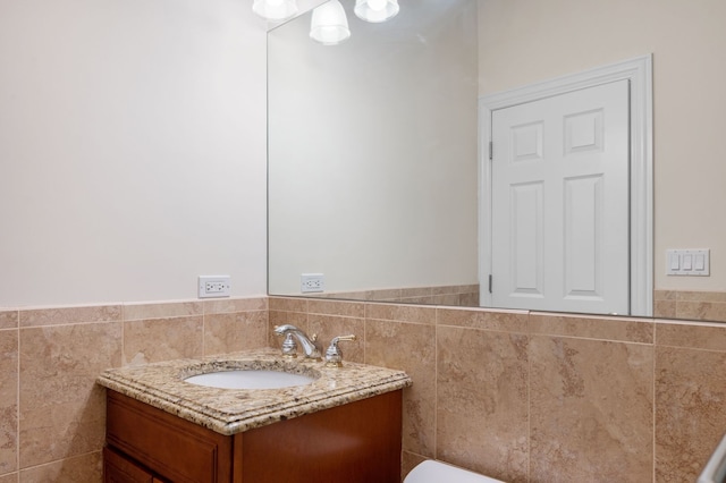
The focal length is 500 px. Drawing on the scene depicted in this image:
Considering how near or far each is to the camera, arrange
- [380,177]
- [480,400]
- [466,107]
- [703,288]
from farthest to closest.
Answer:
[380,177] → [466,107] → [480,400] → [703,288]

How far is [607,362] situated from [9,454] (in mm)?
1604

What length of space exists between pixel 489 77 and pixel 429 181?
0.43 meters

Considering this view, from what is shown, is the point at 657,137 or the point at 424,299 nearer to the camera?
the point at 657,137

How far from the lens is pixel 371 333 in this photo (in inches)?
66.7

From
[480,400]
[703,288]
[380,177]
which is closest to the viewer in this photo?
[703,288]

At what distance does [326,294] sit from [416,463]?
729 millimetres

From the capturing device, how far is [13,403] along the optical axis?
1409 mm

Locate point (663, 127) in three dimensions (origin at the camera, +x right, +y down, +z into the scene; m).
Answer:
(0.76, -0.29, 1.28)

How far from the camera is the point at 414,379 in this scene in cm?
155

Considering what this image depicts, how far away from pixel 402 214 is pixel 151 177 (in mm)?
924

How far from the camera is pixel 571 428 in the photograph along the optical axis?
1226 millimetres

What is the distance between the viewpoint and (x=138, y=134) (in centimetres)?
169

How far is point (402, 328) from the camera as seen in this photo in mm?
1606

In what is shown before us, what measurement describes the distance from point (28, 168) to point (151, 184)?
359mm

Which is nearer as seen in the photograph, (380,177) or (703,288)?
(703,288)

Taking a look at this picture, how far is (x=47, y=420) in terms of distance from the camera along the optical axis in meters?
1.47

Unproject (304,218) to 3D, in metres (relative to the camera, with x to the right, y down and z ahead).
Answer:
(-0.25, -0.10, 2.11)

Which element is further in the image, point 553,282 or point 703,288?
point 553,282

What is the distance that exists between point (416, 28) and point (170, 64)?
36.8 inches

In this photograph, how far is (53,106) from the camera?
1.51m

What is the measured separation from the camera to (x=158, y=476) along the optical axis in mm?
1348

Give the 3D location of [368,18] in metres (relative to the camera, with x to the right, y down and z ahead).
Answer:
(0.02, -0.90, 2.04)
